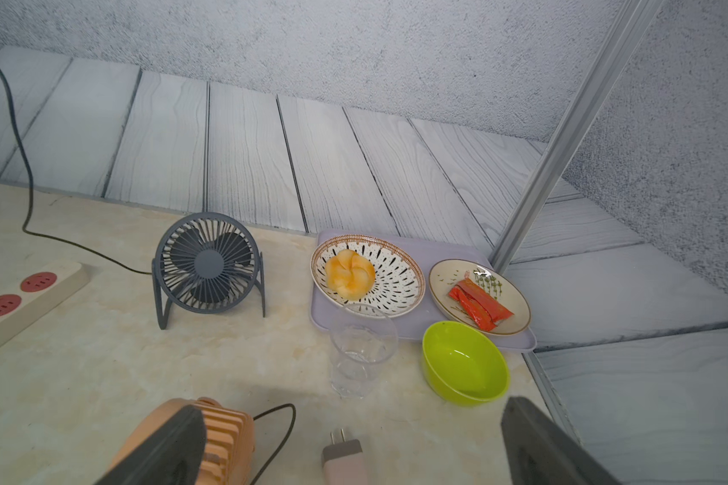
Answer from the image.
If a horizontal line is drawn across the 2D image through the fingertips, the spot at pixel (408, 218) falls above it.
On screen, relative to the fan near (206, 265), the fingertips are lower.
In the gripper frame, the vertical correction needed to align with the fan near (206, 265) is 10 cm down.
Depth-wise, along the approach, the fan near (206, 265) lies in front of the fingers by 26 cm.
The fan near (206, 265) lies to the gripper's left.
